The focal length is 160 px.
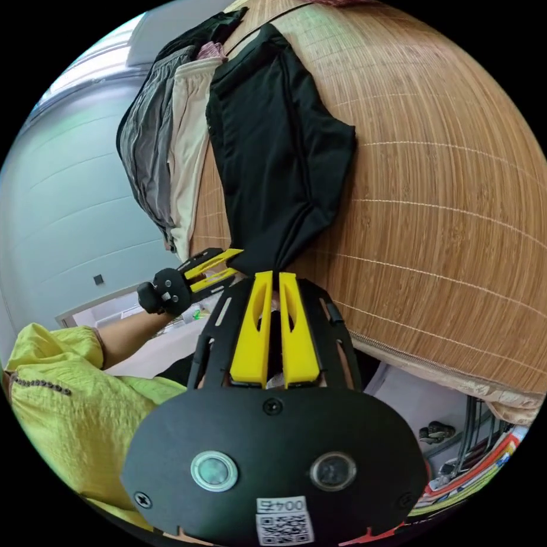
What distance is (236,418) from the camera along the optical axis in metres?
0.038

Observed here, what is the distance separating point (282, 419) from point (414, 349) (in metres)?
0.176

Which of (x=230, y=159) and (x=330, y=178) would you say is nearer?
(x=330, y=178)

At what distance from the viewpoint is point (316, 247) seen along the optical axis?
19.8 centimetres

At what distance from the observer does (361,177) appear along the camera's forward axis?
0.441ft

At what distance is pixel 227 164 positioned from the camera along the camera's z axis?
10.33 inches

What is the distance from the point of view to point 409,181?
10.3 centimetres

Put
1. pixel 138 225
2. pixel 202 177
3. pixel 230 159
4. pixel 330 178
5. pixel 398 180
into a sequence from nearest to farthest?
pixel 398 180, pixel 330 178, pixel 230 159, pixel 202 177, pixel 138 225

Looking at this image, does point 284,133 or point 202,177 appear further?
point 202,177

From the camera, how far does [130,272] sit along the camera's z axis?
1267mm

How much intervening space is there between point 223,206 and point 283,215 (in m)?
0.197

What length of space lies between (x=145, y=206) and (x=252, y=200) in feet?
2.133

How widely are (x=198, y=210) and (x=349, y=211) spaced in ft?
1.496

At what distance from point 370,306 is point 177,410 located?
186mm

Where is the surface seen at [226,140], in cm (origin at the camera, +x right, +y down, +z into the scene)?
(-8.9, -25.1, 24.6)

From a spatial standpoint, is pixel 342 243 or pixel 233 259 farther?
pixel 233 259

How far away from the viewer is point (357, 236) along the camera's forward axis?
15.6cm

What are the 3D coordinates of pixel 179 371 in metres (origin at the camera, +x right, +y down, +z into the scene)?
(-0.225, 0.230, 0.311)

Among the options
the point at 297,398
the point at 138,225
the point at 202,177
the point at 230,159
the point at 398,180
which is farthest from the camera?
the point at 138,225

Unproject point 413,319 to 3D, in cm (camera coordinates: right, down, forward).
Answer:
(14.0, 4.4, 12.5)

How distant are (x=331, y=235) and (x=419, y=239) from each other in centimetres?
9.4

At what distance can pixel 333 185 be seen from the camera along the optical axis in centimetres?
14.2

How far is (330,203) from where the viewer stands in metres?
0.152
